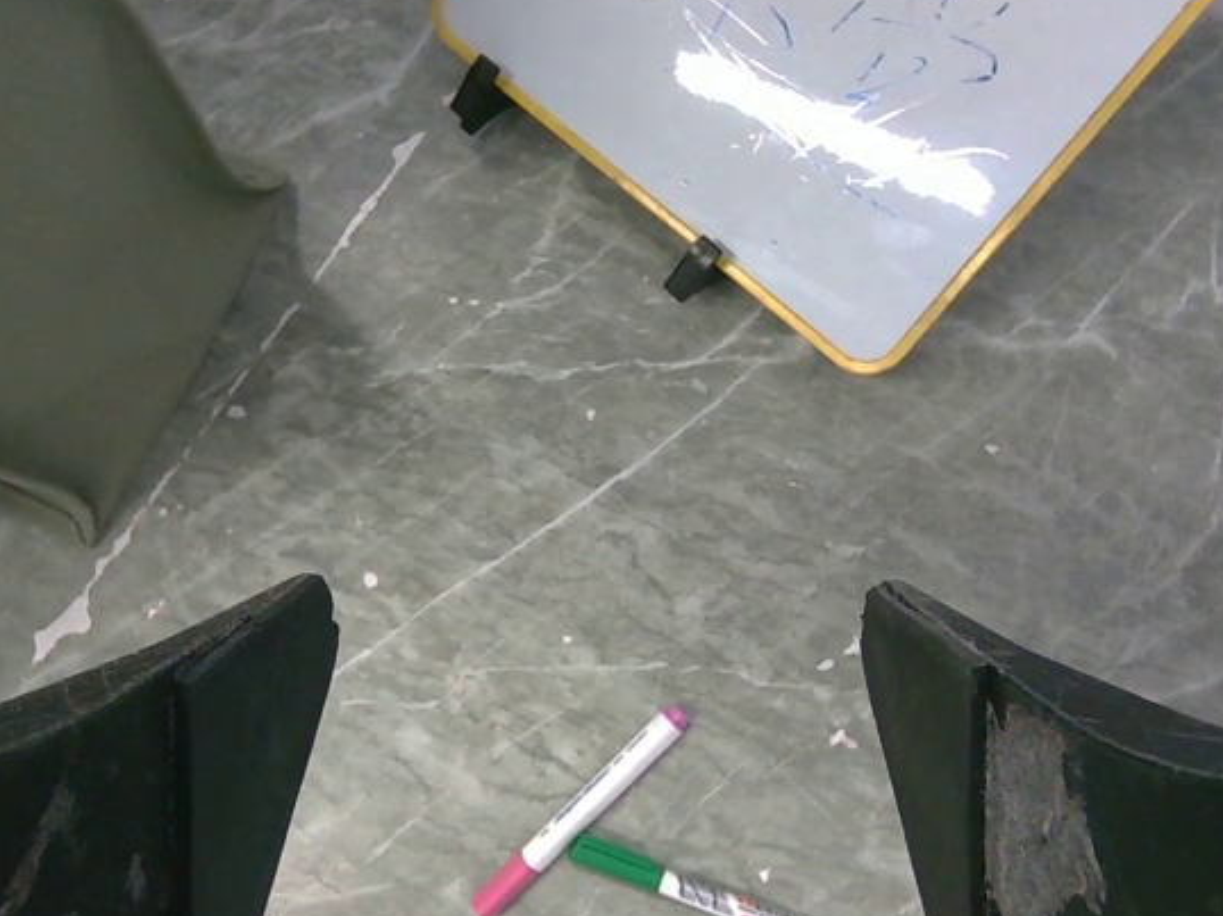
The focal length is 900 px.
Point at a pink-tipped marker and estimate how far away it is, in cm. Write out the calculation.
Location: (630, 764)
Endpoints: (477, 914), (683, 711)
Span in the image = √((683 - 477)² + (914 - 711)²) = 289 px
Real span ≈ 12.3 cm
Distance = focal length × real span / span in the image = 900 × 12.3 / 289 = 38.3 cm
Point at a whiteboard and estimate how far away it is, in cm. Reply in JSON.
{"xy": [853, 117], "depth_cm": 38.4}
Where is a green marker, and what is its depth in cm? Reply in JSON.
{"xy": [592, 851], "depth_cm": 38.4}
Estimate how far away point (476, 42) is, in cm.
44.8
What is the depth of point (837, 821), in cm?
39.0
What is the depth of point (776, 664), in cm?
40.6
